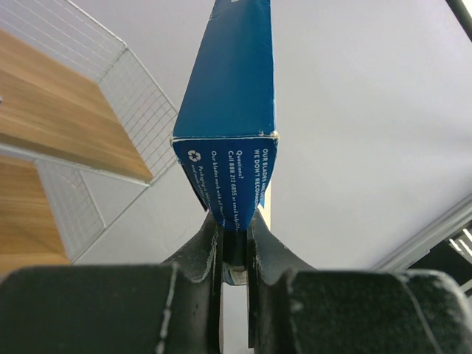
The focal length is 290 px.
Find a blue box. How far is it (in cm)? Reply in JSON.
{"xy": [225, 139], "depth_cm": 8.1}
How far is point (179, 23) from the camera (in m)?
0.51
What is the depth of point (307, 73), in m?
0.55
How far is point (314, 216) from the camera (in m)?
0.66
